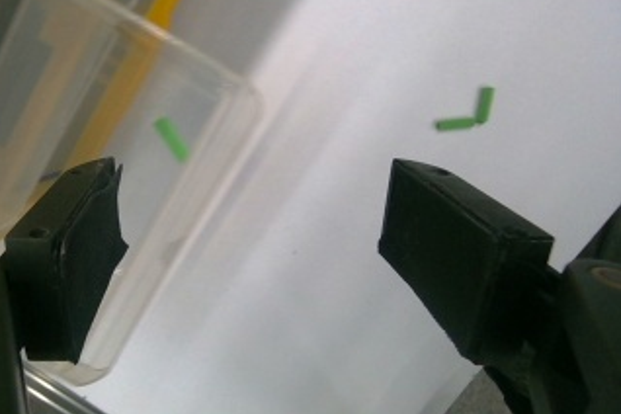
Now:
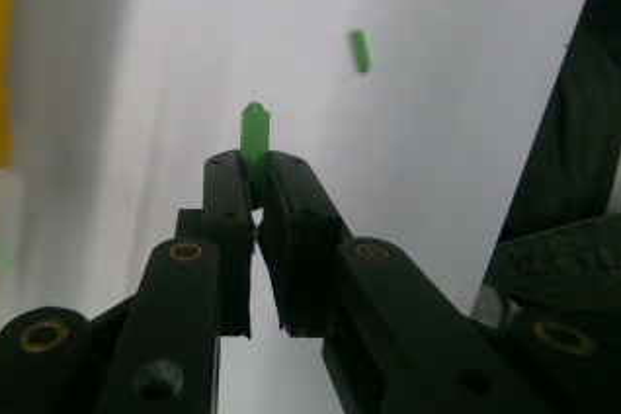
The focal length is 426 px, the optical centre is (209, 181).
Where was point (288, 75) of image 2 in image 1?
[418, 100]
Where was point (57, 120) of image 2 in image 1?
[202, 66]
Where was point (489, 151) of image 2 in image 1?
[560, 225]
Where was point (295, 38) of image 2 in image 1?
[437, 72]
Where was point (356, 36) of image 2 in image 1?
[486, 91]
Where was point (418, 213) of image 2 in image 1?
hidden
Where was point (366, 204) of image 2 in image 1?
hidden
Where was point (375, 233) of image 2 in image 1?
hidden
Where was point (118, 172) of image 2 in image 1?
[237, 131]
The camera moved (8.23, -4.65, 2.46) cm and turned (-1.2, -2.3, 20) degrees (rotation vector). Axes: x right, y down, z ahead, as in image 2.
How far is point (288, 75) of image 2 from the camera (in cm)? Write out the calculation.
In image 1: (418, 100)
Lens distortion: small
With the camera's turn undone = (418, 100) rotated by (1.2, 2.3, -20) degrees = (397, 18)
Disparity in x = 397 - 288 = 109 px
Pixels from centre = 397 - 209 = 188 px
Depth = (focal length * move right - pixels from centre * move ahead) / disparity = (426 * 8.23 - 188 * 2.46) / 109 = (3505.98 - 462.48) / 109 = 3043.5 / 109 = 27.9 cm
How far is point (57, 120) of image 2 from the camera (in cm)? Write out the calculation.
In image 1: (202, 66)
Lens distortion: small
With the camera's turn undone = (202, 66) rotated by (1.2, 2.3, -20) degrees = (178, 63)
Disparity in x = 178 - 57 = 121 px
Pixels from centre = 178 - 209 = -31 px
Depth = (focal length * move right - pixels from centre * move ahead) / disparity = (426 * 8.23 - (-31) * 2.46) / 121 = (3505.98 - (-76.26)) / 121 = 3582.24 / 121 = 29.6 cm
